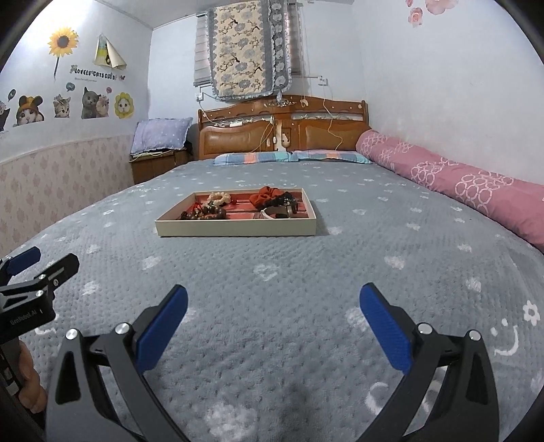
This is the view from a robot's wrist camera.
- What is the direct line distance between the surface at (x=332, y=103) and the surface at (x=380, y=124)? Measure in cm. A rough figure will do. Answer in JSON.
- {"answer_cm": 56}
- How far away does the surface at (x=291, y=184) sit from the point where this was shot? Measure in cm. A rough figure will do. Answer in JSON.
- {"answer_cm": 82}
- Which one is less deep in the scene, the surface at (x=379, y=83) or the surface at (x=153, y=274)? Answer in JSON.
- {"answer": "surface at (x=153, y=274)"}
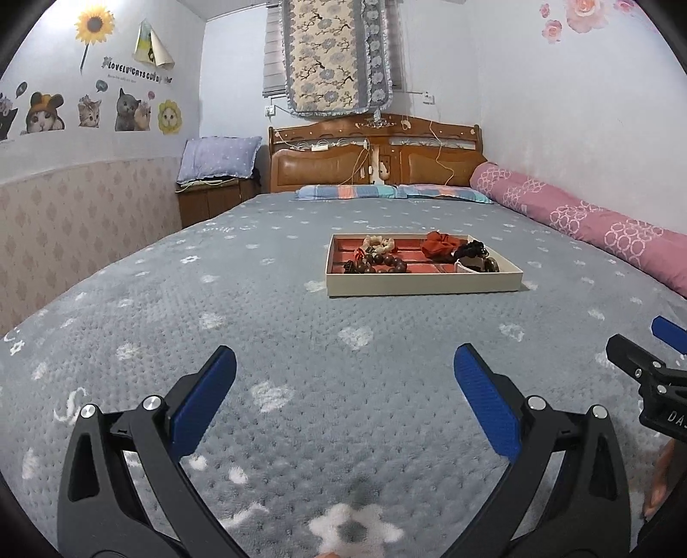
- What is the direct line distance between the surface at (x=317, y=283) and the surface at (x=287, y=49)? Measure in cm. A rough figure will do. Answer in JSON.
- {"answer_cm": 226}
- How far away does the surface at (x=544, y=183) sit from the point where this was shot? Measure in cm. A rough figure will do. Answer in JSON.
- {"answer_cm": 114}
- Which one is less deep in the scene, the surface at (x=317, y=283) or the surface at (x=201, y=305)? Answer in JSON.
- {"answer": "surface at (x=201, y=305)"}
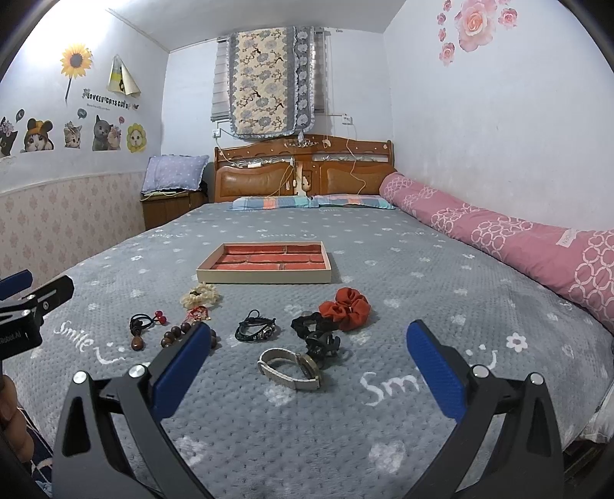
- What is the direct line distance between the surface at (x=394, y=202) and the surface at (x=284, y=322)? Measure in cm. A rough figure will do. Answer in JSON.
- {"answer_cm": 164}
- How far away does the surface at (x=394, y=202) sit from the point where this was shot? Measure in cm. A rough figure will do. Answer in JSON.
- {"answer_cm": 178}
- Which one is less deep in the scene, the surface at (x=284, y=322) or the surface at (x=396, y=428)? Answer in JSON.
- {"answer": "surface at (x=396, y=428)"}
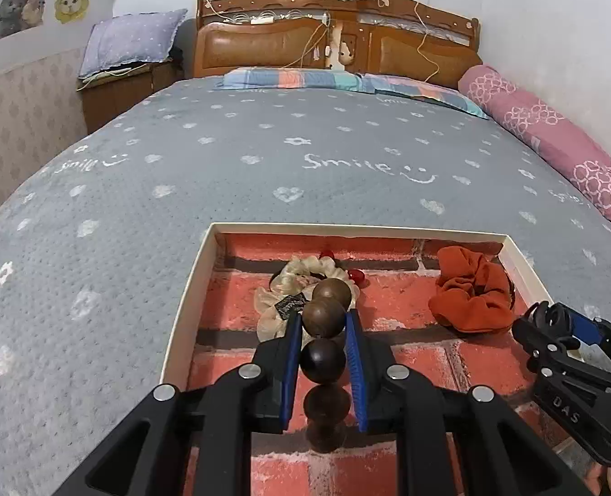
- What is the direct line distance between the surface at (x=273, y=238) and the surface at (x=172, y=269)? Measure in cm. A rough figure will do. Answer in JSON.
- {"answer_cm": 11}
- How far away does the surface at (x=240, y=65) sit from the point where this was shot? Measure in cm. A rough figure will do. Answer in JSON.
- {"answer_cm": 131}
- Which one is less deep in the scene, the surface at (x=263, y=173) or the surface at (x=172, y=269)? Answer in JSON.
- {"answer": "surface at (x=172, y=269)"}
